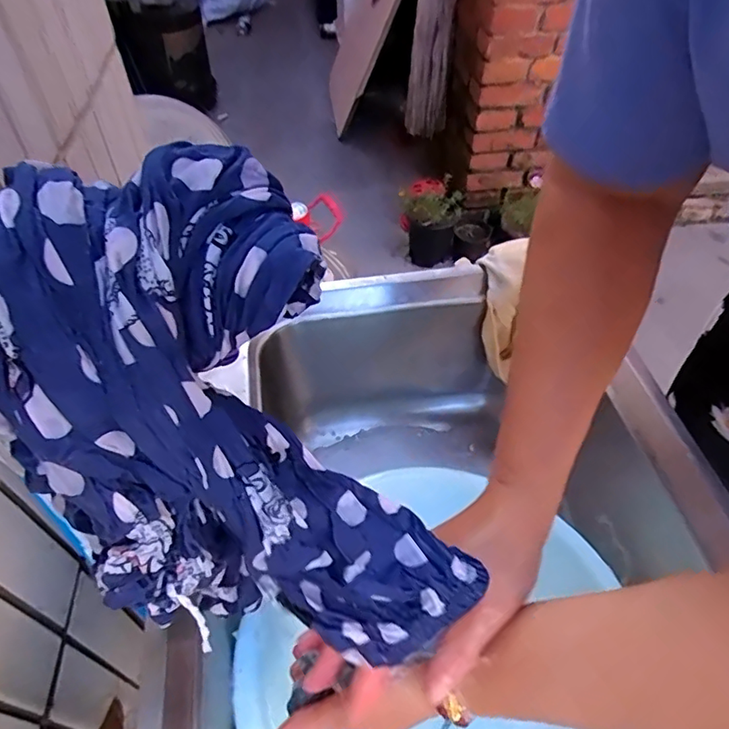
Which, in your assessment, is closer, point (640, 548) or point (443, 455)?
point (640, 548)

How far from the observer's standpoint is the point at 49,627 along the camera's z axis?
462 mm

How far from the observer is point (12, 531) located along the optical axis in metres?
0.410

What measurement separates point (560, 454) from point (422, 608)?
0.441 feet

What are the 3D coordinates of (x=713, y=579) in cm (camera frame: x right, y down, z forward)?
(16.7, 10.3, 26.7)

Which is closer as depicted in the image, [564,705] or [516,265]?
[564,705]

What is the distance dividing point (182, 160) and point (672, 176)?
0.974ft

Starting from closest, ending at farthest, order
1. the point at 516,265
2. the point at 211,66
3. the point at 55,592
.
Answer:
the point at 55,592, the point at 516,265, the point at 211,66

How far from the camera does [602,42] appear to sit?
0.941 feet

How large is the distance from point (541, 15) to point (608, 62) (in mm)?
1251

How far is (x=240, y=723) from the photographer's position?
1.309ft

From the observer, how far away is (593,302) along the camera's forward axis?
34.8 centimetres

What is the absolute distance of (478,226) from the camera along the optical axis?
1656mm

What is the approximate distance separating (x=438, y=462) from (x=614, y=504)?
209 millimetres

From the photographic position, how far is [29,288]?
0.500ft

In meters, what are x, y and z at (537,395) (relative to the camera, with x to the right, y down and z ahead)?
(0.112, 0.020, 0.355)

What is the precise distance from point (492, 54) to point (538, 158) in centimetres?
32.7

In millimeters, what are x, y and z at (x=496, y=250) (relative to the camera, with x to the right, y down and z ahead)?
(140, -121, 580)

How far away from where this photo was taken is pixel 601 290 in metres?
0.347

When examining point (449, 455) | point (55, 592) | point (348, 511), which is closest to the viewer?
point (348, 511)

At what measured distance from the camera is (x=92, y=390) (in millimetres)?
164

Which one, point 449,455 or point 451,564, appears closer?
point 451,564

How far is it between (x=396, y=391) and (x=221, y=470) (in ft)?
1.587
